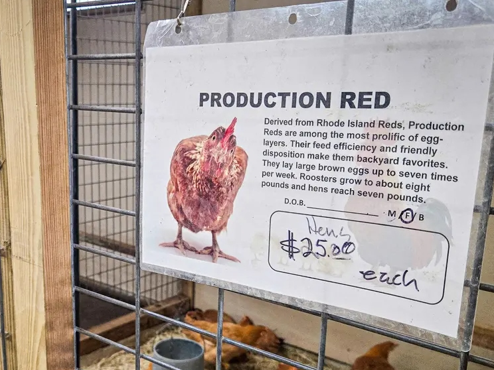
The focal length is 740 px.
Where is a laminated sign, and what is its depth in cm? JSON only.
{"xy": [319, 167], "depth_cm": 65.0}
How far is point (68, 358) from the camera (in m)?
0.921
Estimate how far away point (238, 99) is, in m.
0.694
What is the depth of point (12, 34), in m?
0.826
